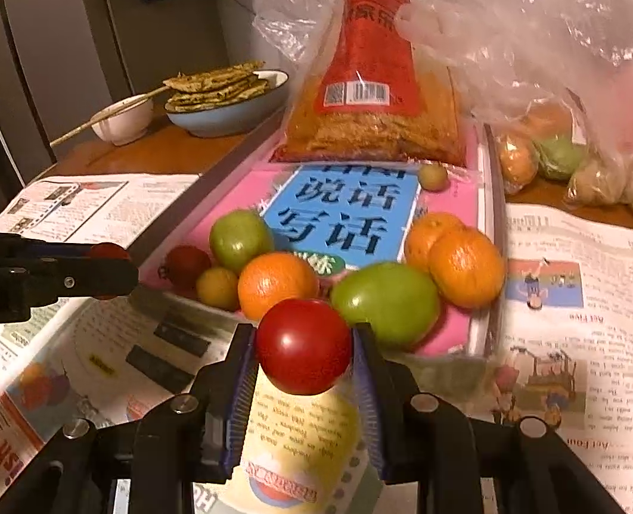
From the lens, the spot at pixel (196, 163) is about 40.4 centimeters away.
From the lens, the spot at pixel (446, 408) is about 7.7 centimeters away.
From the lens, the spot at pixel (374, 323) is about 15.0 centimeters away.
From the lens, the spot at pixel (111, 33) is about 74.1 centimeters away.
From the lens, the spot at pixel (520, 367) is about 16.4 centimeters away.
